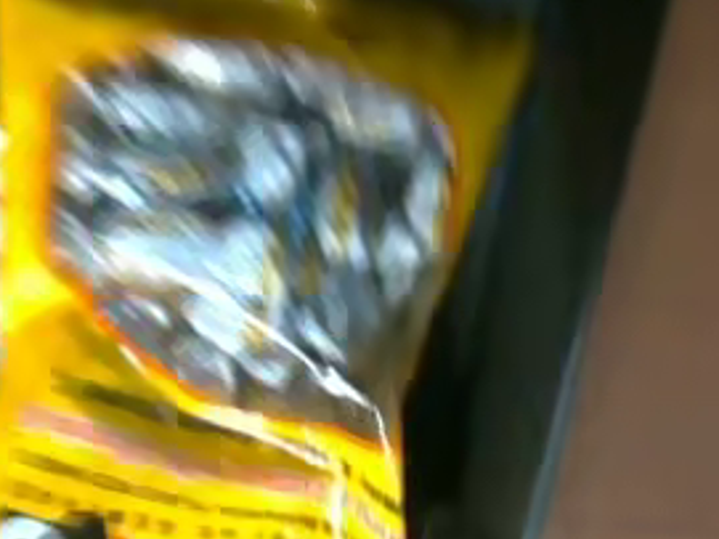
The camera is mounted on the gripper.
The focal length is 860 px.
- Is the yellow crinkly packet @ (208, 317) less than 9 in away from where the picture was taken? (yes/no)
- Yes.
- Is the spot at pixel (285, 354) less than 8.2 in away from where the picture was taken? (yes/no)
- Yes.
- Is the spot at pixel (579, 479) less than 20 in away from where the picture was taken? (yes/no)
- Yes.
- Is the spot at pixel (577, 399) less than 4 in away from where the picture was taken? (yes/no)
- No.
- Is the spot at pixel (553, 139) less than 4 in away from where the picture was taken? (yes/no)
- No.
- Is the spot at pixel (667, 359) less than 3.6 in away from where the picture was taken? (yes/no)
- No.
